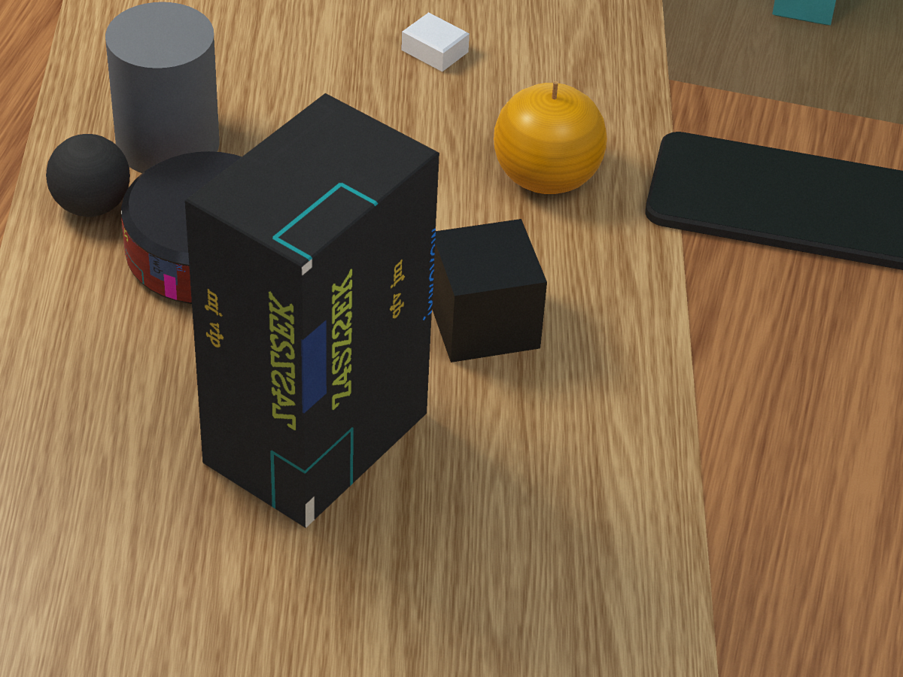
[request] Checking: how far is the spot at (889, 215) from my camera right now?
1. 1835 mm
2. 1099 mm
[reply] 2
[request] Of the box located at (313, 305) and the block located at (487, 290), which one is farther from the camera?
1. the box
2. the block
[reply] 2
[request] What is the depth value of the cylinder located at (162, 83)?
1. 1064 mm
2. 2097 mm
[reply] 1
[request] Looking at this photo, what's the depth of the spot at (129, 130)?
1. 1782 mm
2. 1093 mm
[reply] 2
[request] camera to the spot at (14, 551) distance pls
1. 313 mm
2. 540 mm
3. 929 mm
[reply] 3
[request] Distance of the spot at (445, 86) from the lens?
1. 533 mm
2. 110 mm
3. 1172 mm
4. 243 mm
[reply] 3
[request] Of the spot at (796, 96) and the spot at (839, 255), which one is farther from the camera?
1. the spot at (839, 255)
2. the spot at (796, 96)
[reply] 2
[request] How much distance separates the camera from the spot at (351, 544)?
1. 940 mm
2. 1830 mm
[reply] 1
